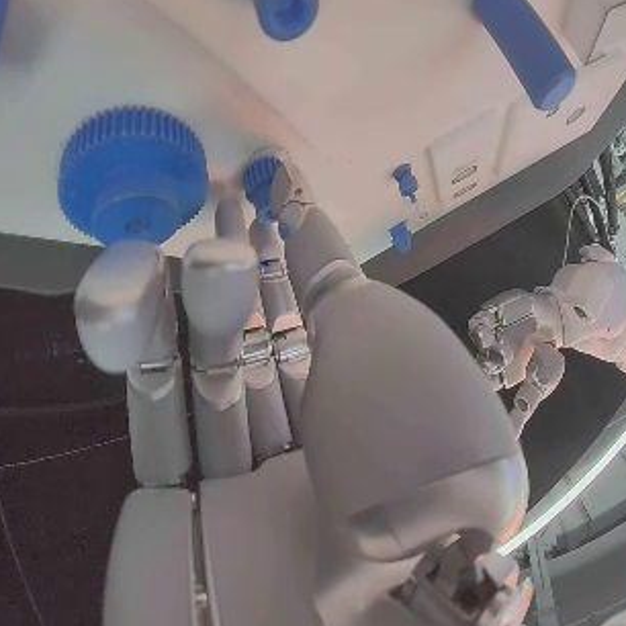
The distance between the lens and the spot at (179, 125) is 8 centimeters.
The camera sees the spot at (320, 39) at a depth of 6 centimeters.
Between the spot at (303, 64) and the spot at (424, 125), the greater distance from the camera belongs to the spot at (424, 125).
